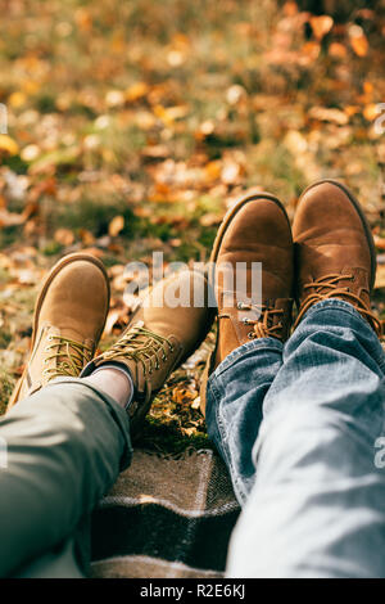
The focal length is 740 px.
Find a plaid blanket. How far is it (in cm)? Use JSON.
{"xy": [166, 518], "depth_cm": 72.9}
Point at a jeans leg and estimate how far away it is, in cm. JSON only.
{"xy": [241, 406], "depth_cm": 73.6}
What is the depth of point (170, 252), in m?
1.032
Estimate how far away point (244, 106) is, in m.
1.210
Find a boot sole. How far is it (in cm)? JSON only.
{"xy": [213, 274], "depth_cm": 94.3}
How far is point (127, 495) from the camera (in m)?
0.756
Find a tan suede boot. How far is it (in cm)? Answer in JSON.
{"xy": [236, 303], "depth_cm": 89.7}
